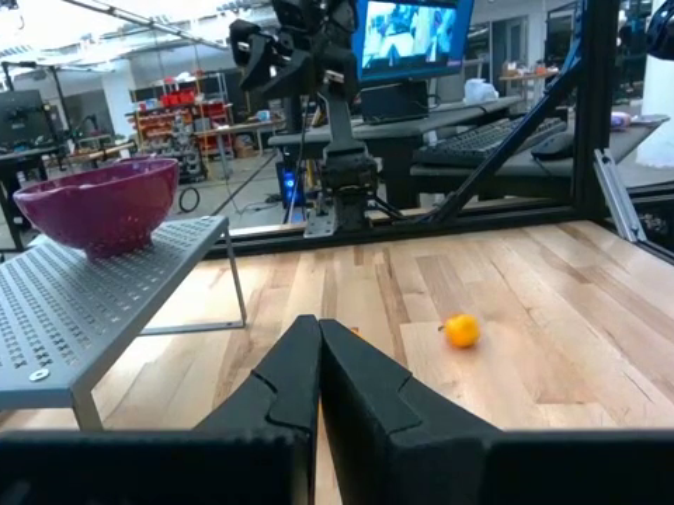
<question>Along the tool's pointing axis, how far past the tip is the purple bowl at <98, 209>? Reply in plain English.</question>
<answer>The purple bowl at <98, 209> lies ahead of the gripper tips, along the gripper axis, by 28.2 cm.</answer>
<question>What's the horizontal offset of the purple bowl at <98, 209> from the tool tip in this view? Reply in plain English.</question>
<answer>The left/right gap between the gripper fingers and the purple bowl at <98, 209> measures 16.3 cm to the left.</answer>
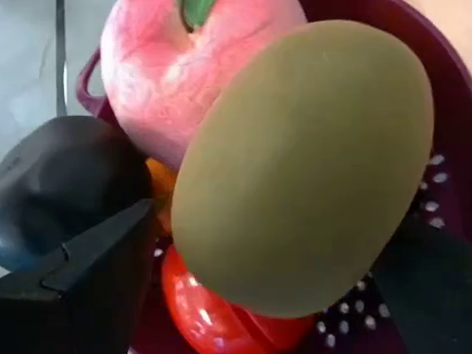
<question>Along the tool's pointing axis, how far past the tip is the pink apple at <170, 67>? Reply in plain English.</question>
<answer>The pink apple at <170, 67> lies ahead of the gripper tips, along the gripper axis, by 1.6 cm.</answer>
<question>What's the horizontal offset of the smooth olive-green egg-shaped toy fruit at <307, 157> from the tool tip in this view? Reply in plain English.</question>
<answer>The left/right gap between the gripper fingers and the smooth olive-green egg-shaped toy fruit at <307, 157> measures 0.5 cm to the right.</answer>
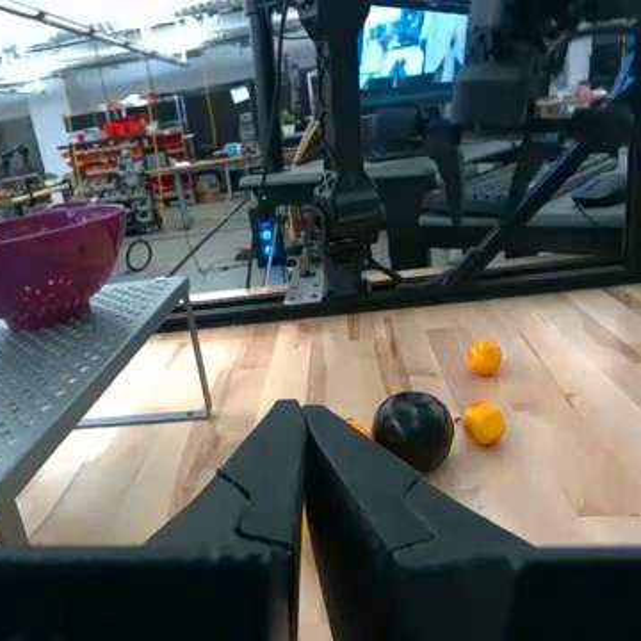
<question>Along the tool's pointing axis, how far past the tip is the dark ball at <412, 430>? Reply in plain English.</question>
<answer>The dark ball at <412, 430> lies ahead of the gripper tips, along the gripper axis, by 25.7 cm.</answer>
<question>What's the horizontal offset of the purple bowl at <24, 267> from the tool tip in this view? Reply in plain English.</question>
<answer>The left/right gap between the gripper fingers and the purple bowl at <24, 267> measures 16.3 cm to the left.</answer>
